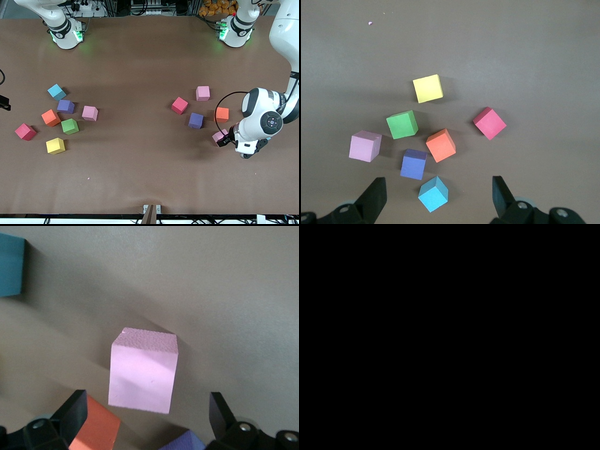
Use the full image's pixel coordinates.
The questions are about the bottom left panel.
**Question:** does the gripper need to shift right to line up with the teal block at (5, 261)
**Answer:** No

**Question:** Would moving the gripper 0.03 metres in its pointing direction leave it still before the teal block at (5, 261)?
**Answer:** Yes

